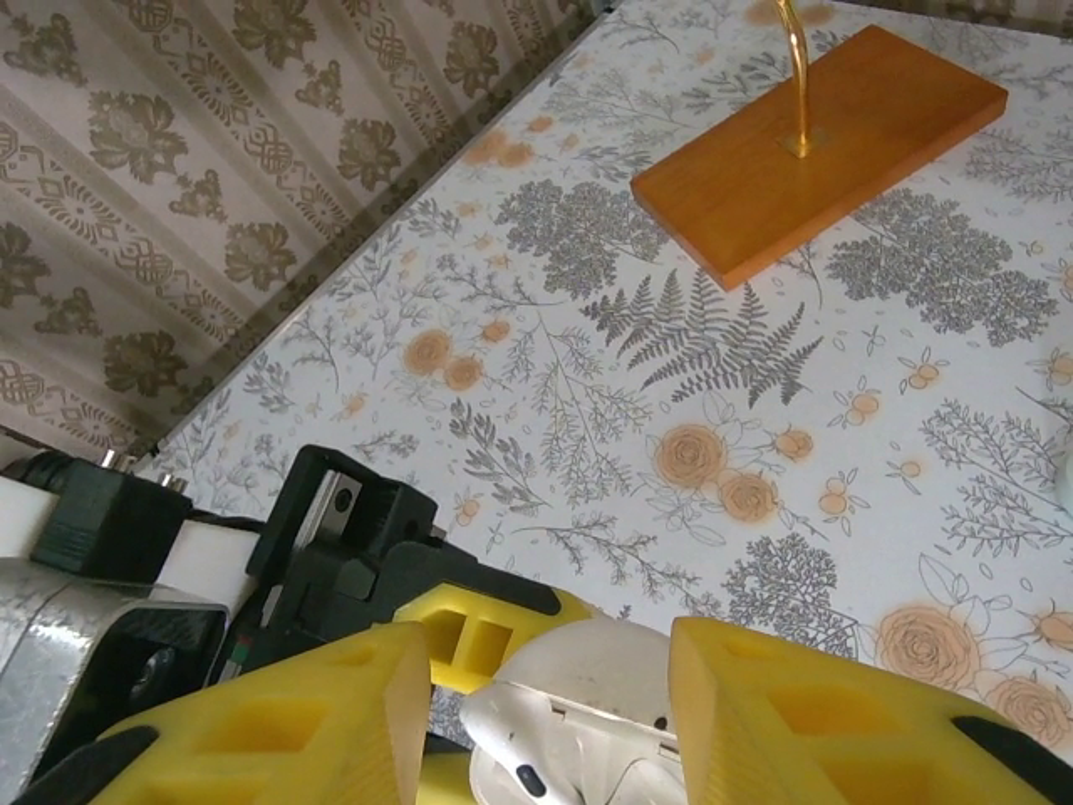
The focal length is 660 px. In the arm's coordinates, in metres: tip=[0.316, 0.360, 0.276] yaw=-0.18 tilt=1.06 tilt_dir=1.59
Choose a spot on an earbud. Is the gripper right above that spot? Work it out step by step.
Earbud: pixel (505, 716)
Where the gripper would land: (598, 682)
Gap right in the image: about -0.016 m
Gap up in the image: about -0.005 m
Image right, in the arm's axes = (cos(yaw), sin(yaw)) = (cos(-0.18), sin(-0.18)) = (0.984, -0.179)
Image up, in the arm's axes = (-sin(yaw), cos(yaw)) = (0.179, 0.984)
Move = gap right * image right + gap up * image up = -0.016 * (0.984, -0.179) + (-0.005) * (0.179, 0.984) = (-0.017, -0.002) m
New position = tip + move = (0.316, 0.360) + (-0.017, -0.002) = (0.299, 0.358) m
Length of the move = sqrt((-0.017)^2 + (-0.002)^2) = 0.017 m
Lined up (within 0.02 m)? 0.017 < 0.02, so yes
